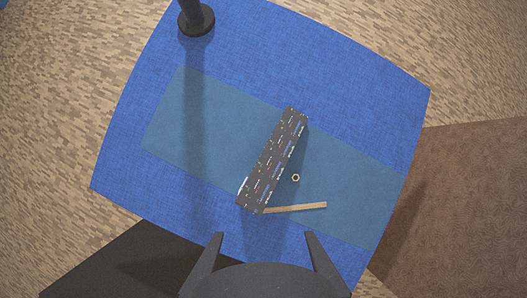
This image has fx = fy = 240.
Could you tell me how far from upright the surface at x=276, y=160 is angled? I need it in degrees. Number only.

70

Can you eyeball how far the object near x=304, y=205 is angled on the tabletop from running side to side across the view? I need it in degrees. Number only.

4

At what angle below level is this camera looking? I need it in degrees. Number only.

86

